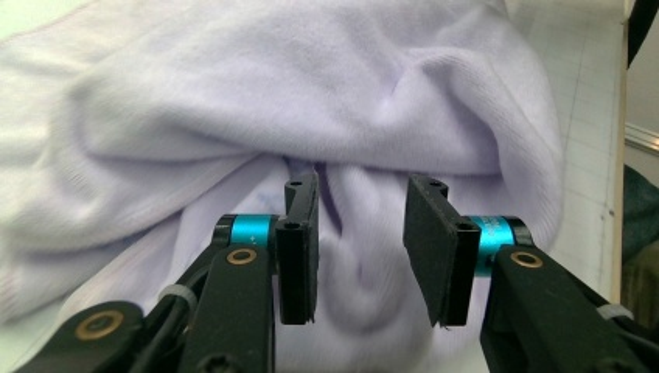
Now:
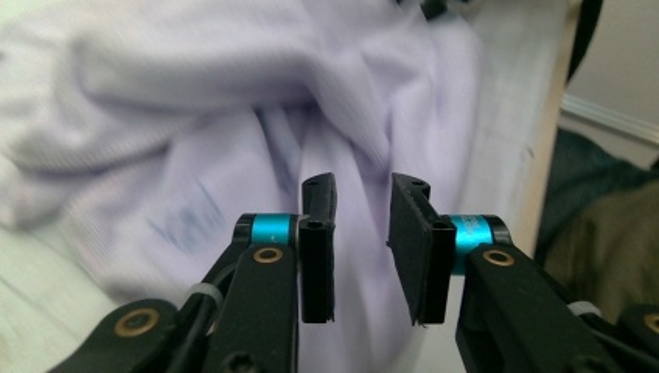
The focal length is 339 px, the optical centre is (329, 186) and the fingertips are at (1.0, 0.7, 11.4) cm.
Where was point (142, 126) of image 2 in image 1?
[157, 186]
